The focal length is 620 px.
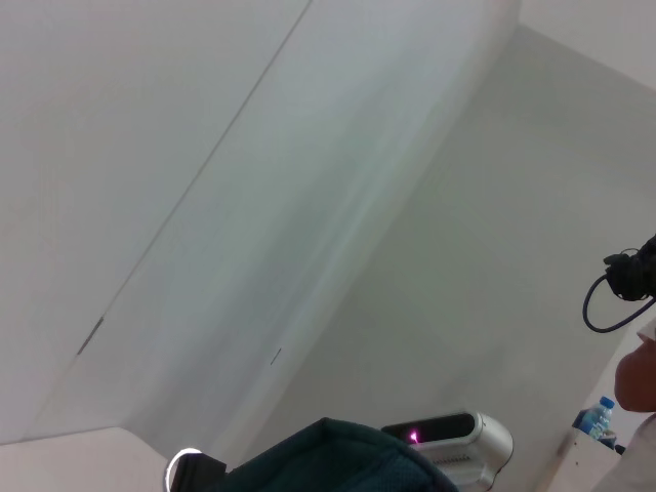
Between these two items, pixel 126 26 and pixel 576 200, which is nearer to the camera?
pixel 126 26

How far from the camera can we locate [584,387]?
1.66 metres

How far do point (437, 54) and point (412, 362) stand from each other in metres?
0.86

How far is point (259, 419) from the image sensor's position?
1.59 meters

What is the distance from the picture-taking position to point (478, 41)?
139.9 cm

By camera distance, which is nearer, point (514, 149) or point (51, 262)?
point (51, 262)

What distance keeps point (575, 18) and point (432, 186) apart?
0.58 m

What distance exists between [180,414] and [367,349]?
0.78m

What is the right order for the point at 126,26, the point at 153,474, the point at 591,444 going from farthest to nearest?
the point at 591,444 > the point at 153,474 > the point at 126,26

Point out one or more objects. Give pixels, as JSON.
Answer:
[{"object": "bag", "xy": [338, 455]}]

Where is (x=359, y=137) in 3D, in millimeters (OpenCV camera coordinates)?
(61, -180, 1010)

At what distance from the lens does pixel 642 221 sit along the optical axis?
67.14 inches

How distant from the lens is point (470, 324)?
170.2 cm

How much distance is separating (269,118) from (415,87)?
537 millimetres

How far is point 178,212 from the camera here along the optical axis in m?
0.63

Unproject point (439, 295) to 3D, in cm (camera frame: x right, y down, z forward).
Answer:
(32.3, 12.9, 171.8)

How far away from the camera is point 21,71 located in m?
0.38

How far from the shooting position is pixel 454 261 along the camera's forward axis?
172.8 cm
